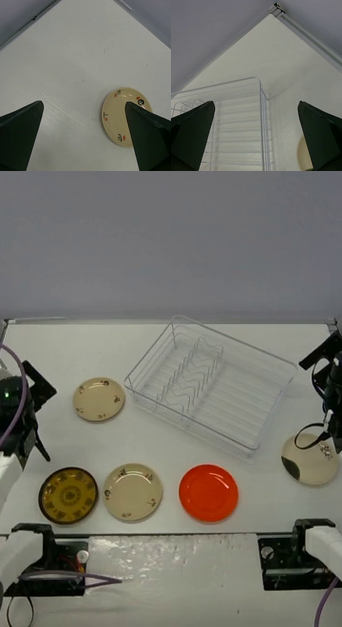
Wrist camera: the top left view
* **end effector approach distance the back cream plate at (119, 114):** 9.6 centimetres
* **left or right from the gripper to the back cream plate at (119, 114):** right
